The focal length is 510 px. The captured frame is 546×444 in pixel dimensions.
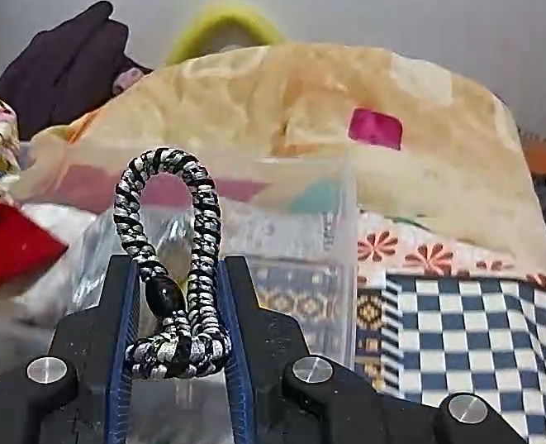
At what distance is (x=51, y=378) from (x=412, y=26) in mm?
1617

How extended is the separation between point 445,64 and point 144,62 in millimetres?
1010

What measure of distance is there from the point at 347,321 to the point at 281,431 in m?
0.136

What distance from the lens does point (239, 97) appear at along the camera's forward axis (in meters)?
0.815

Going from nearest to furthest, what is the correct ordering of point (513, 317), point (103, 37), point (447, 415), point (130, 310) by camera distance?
point (447, 415) < point (130, 310) < point (513, 317) < point (103, 37)

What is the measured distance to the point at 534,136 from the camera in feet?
5.162

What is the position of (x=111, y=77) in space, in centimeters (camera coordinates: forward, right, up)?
(93.5, -31.2, 28.1)

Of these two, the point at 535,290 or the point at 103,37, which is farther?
the point at 103,37

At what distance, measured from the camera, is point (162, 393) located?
0.650 ft

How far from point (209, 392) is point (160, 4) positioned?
5.145ft

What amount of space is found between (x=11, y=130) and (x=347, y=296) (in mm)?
149

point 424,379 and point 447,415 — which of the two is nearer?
point 447,415

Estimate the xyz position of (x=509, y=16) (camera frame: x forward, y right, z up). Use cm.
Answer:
(142.7, 79.0, 61.1)

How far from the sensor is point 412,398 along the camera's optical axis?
0.256 metres

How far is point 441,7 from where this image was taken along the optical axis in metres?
1.439

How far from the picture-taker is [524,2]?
4.564ft

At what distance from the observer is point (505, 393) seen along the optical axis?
252mm

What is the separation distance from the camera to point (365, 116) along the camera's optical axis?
0.776m

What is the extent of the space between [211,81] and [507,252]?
1.782 feet

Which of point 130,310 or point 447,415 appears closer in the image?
point 447,415

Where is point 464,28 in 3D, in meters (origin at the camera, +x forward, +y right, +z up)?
(1.469, 0.635, 0.581)

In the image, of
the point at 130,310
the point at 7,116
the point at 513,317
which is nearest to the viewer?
the point at 130,310

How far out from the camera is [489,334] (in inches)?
11.26
